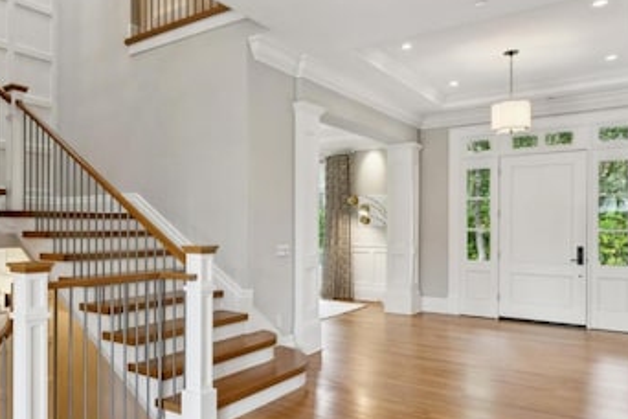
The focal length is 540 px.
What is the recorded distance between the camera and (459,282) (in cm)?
799

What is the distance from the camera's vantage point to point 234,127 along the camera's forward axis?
465 cm

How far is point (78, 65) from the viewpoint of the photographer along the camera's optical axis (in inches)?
234

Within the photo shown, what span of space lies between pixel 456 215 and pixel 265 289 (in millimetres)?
4043

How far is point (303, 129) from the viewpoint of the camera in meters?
5.31

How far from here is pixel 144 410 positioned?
3553 millimetres

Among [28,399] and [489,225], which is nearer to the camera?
[28,399]

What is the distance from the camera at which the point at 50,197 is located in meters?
4.93

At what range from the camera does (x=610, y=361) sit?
18.6 feet

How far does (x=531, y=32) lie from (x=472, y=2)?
130 cm

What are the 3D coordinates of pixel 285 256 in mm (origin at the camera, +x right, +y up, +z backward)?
(-299, -441, -5060)

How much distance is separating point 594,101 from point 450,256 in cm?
253

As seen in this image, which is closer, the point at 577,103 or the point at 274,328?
the point at 274,328

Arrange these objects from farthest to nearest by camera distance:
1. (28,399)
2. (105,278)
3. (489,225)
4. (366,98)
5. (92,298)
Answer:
(489,225) > (366,98) > (92,298) > (105,278) > (28,399)

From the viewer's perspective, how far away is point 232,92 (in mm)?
4667

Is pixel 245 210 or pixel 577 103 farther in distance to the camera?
pixel 577 103

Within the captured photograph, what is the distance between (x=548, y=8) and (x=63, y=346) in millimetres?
5078

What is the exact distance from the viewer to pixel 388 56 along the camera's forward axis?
5.87 meters

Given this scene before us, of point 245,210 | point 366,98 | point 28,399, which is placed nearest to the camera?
point 28,399

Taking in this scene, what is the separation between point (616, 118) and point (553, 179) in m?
0.94

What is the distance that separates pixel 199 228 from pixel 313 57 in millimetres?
1986

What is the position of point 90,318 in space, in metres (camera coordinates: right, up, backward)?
(-1.63, -0.80, -3.66)

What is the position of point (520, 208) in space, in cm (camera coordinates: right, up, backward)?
(259, 0, -765)
